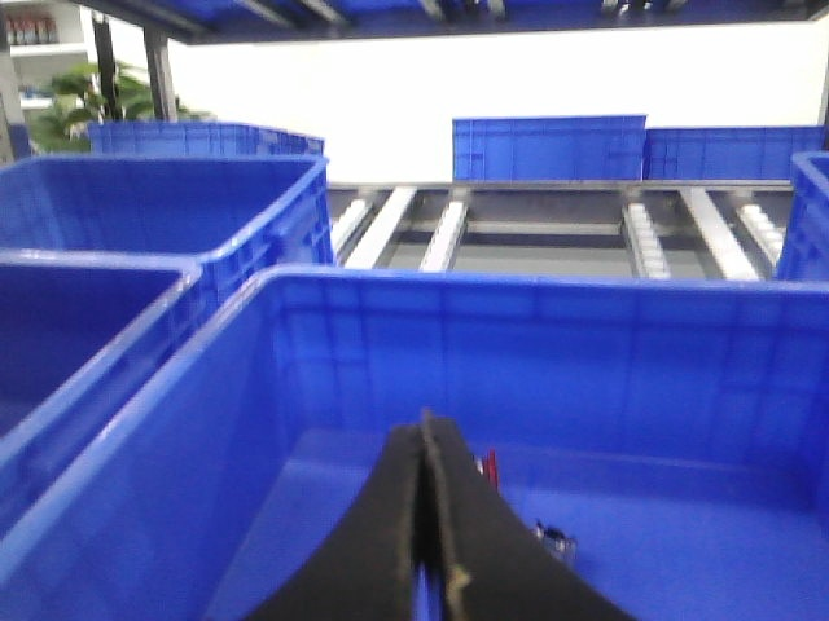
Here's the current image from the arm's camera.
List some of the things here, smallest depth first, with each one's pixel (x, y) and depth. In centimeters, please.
- blue plastic bin: [678, 431], 49.6 cm
- blue plastic bin: [79, 339], 57.2 cm
- blue plastic bin: [805, 256], 65.1 cm
- blue plastic bin: [237, 217], 85.3 cm
- metal shelving rack: [728, 230], 91.8 cm
- blue plastic bin: [587, 148], 147.1 cm
- blue plastic bin: [201, 139], 165.2 cm
- blue plastic bin: [675, 153], 175.2 cm

